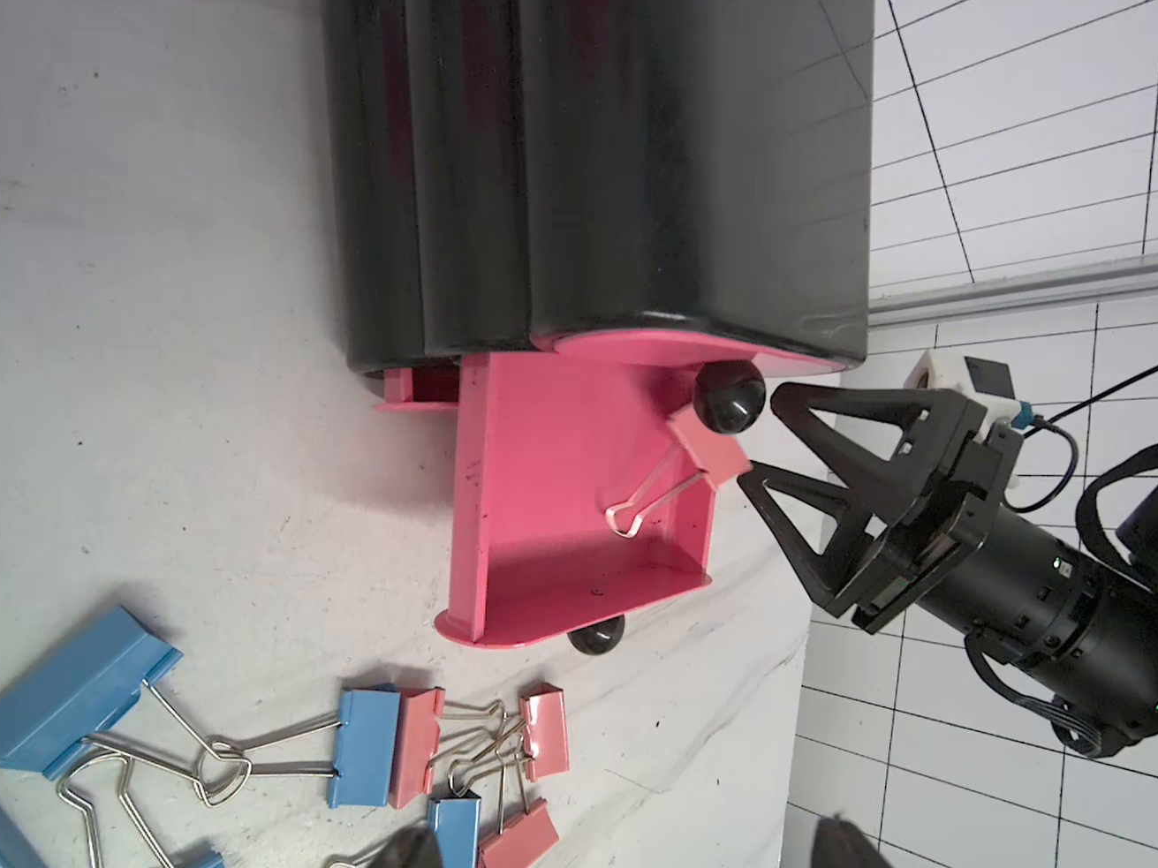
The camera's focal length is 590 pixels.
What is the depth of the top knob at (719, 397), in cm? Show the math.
True size ≈ 2.9 cm
Opposite edges: (693, 397), (766, 397)
Size in pixels = 766 - 693 = 73 px
Depth = focal length × true size / size in pixels = 590 × 2.9 / 73 = 23.4 cm
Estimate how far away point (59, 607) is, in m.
0.204
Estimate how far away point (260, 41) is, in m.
0.242
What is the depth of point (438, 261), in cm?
21.2
